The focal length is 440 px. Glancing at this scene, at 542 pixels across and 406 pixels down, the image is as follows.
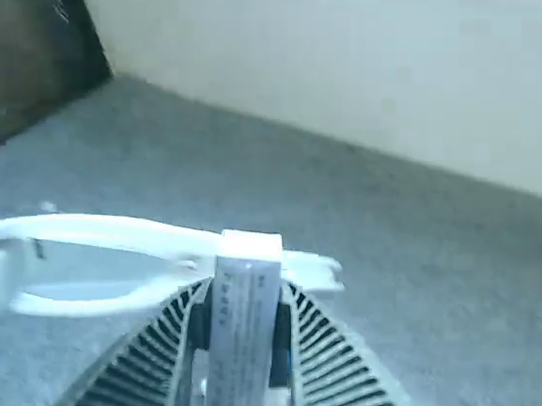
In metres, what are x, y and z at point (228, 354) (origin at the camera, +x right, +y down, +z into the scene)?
(-0.012, 0.043, 0.123)

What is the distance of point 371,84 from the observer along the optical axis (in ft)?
1.660

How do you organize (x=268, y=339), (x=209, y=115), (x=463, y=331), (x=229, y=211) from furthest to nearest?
(x=209, y=115) → (x=229, y=211) → (x=463, y=331) → (x=268, y=339)

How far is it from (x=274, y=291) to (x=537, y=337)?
1.065 ft

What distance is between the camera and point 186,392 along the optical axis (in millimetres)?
96

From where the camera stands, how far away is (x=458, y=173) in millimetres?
506

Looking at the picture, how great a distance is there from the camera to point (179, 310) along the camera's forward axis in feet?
0.374

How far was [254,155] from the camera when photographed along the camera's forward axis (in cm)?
56.8

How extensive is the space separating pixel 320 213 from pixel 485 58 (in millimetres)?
219

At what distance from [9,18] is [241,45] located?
322 millimetres

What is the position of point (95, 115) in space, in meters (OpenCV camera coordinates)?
(-0.269, -0.134, 0.678)

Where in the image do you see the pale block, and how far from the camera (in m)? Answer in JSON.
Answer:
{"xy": [243, 325], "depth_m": 0.120}

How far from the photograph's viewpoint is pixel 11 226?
0.577ft

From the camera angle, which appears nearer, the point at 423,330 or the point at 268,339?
the point at 268,339

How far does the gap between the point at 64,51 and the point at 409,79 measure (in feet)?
1.696

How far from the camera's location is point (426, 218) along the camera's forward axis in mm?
461

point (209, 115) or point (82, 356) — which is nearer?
point (82, 356)

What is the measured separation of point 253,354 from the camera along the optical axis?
0.123m
